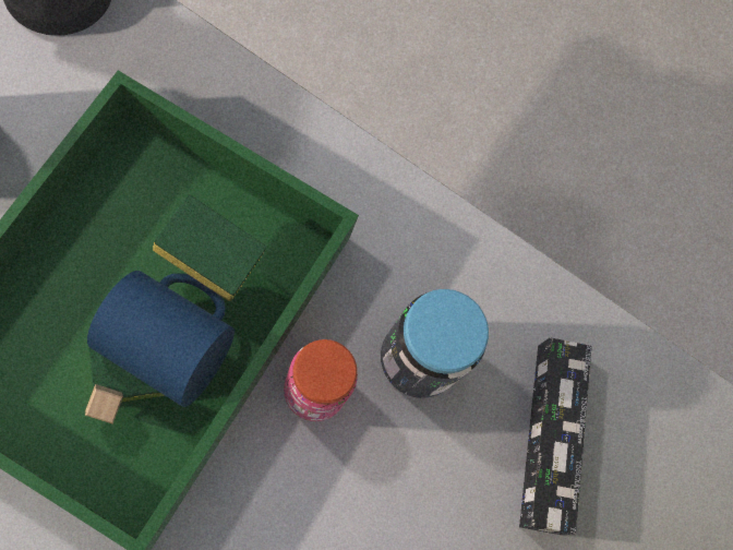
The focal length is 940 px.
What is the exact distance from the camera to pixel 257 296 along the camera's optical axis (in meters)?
1.020

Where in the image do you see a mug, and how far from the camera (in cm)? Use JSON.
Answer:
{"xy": [161, 334], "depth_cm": 87.7}

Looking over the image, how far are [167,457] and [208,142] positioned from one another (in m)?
0.333

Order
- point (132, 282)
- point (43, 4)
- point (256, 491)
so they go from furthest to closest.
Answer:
point (43, 4) > point (256, 491) > point (132, 282)

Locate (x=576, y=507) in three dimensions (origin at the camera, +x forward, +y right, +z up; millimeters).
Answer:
(965, 212, -236)

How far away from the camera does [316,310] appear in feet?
3.372

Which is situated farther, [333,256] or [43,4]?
[43,4]

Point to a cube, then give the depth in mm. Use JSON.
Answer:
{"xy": [104, 404], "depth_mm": 909}

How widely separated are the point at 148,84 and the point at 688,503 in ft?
2.481

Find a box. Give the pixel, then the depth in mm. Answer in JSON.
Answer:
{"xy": [556, 438], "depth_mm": 984}

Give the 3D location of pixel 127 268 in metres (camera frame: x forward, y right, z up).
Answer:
(1.007, -0.258, 0.006)

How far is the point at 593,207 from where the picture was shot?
1.861m

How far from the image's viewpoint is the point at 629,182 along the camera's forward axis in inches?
74.36

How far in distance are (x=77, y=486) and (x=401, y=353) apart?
0.350 m

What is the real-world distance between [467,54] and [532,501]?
3.852 feet

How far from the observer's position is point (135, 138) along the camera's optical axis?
1053 mm

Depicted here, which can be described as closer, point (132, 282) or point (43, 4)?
point (132, 282)

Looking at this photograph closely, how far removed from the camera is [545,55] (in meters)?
1.948

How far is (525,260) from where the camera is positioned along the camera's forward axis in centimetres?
108.2

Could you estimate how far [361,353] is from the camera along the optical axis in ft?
3.351
